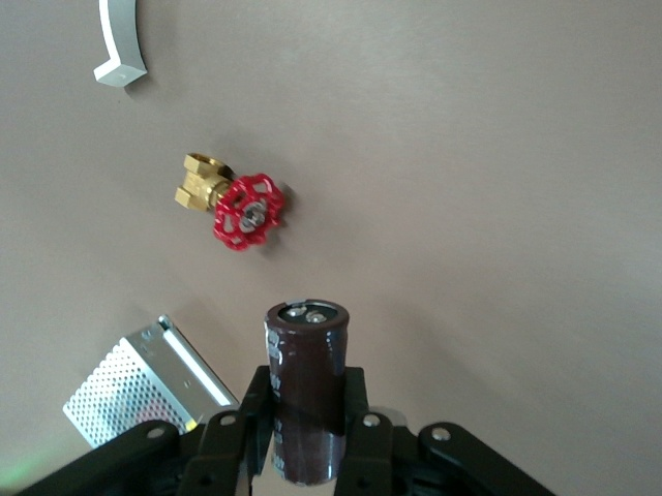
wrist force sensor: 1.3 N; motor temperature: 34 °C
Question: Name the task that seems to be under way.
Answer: picking up a capacitor

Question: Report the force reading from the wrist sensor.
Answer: The wrist force sensor reads 1.3 N.

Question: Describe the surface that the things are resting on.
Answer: a plain, smooth greyish-beige surface

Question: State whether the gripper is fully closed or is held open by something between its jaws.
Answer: held open by an object

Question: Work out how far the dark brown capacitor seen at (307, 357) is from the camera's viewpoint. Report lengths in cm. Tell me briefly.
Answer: Looking through the camera, the dark brown capacitor seen at (307, 357) is about 13.2 cm away.

